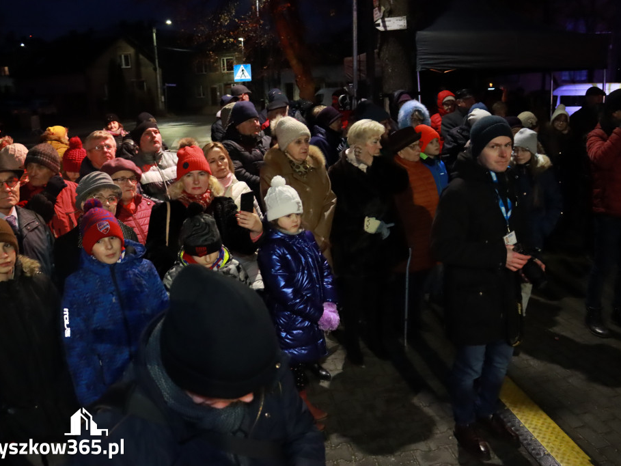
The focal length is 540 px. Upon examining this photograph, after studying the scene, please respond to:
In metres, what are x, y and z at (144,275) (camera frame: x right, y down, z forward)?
(-0.92, 0.23, 3.02)

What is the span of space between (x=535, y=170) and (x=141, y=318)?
3.90m

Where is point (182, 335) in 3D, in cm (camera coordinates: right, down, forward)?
(-33, 27, 140)

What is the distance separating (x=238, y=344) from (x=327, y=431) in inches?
106

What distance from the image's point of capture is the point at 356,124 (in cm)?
468

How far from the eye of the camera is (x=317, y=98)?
14.7m

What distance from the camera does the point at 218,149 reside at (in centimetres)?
471

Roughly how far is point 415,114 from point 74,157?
4.11 meters

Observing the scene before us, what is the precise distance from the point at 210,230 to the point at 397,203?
87.6 inches

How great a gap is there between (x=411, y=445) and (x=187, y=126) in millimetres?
38038

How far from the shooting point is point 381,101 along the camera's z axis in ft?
31.1

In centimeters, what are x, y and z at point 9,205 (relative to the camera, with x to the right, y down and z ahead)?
(-213, -20, 387)

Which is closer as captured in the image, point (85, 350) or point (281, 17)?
point (85, 350)

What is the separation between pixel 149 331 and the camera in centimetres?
159

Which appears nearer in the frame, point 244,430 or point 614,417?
point 244,430

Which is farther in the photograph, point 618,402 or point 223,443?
point 618,402

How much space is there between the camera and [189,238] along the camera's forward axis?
11.0ft

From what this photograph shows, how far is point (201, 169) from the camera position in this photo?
3.99 meters

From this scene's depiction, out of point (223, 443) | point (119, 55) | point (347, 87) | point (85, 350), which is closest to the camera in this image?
point (223, 443)

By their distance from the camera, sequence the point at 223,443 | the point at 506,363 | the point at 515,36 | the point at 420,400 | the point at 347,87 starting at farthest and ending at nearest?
the point at 347,87 → the point at 515,36 → the point at 420,400 → the point at 506,363 → the point at 223,443

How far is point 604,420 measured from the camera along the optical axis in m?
3.78

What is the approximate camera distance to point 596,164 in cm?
500

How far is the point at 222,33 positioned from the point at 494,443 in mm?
26324
